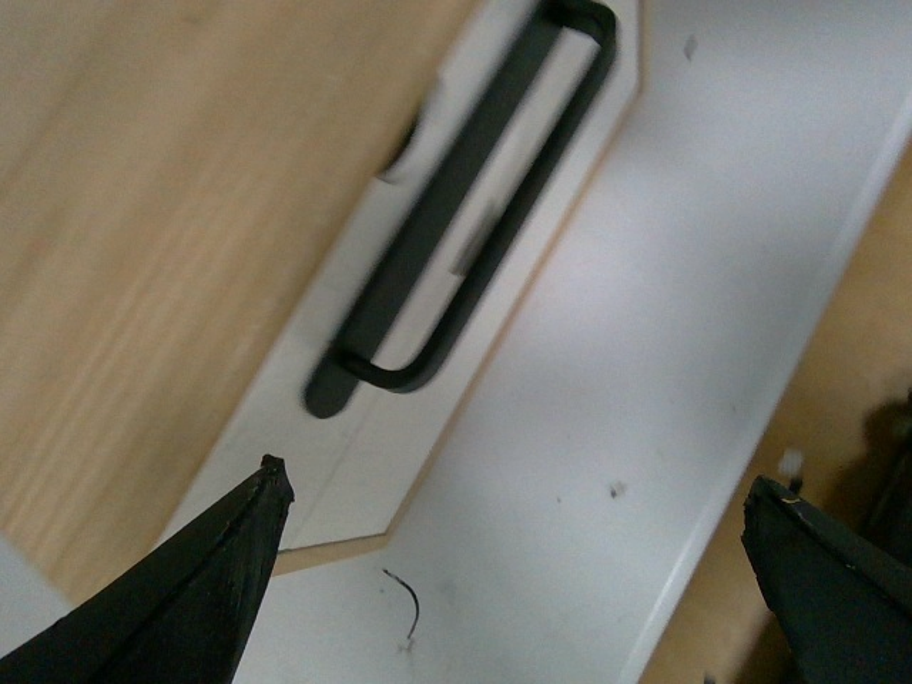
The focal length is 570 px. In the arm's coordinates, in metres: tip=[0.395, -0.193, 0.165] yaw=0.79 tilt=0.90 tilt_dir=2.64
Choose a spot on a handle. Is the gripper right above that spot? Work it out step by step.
Handle: pixel (456, 214)
Where the gripper would land: (600, 523)
Error right in the image ≈ -0.032 m
Error up in the image ≈ 0.099 m
Image right, in the arm's axes = (cos(yaw), sin(yaw)) = (cos(0.79), sin(0.79)) = (0.704, 0.710)
Image up, in the arm's axes = (-sin(yaw), cos(yaw)) = (-0.710, 0.704)
Move = error right * image right + error up * image up = -0.032 * (0.704, 0.710) + 0.099 * (-0.710, 0.704) = (-0.093, 0.047) m
New position = tip + move = (0.395, -0.193) + (-0.093, 0.047) = (0.302, -0.146) m
Length of the move = sqrt((-0.093)^2 + 0.047^2) = 0.104 m
Lined up (within 0.02 m)? 0.104 >= 0.02, so no
